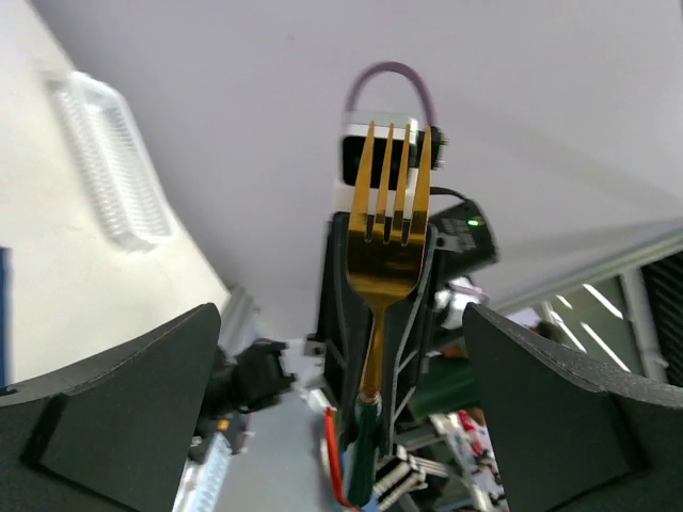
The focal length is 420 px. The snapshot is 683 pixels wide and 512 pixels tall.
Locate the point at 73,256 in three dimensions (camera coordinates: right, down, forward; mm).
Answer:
(-332, -8, 506)

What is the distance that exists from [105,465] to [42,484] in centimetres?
1.4

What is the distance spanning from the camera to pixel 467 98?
72.8 cm

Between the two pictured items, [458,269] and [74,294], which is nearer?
[458,269]

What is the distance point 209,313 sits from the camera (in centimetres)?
13.9

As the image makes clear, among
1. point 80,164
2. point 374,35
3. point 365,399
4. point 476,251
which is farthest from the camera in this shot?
point 374,35

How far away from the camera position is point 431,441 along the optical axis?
2.405 metres

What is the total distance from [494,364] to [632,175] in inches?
33.51

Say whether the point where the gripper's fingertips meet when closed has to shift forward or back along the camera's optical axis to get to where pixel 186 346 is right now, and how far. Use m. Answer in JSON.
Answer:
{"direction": "back", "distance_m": 0.031}

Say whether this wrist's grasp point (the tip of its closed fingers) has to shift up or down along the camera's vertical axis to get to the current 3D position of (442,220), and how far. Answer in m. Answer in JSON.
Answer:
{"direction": "up", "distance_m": 0.051}

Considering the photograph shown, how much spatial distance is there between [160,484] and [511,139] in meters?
0.792

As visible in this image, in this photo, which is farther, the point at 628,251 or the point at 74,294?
the point at 628,251

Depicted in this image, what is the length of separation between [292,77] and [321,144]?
123mm

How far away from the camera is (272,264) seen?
33.99 inches

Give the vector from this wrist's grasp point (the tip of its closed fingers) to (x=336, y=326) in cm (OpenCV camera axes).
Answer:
(-0.4, 2.2, 10.9)

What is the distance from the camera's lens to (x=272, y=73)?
0.714m

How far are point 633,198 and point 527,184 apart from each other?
213mm

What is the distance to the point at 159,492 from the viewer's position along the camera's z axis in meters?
0.102

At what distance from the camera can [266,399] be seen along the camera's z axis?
0.573 m

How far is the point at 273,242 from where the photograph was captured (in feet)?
2.769

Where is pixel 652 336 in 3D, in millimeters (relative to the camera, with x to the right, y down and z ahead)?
(2830, 679, 3810)

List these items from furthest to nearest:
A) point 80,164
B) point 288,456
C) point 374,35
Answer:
point 288,456
point 374,35
point 80,164

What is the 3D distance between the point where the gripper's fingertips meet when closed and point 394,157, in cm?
11.4

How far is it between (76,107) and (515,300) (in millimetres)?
855

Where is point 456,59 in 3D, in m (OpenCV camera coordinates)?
(0.188, -0.344, 0.702)

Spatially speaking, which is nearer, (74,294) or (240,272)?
(74,294)

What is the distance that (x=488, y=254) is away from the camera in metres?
0.314
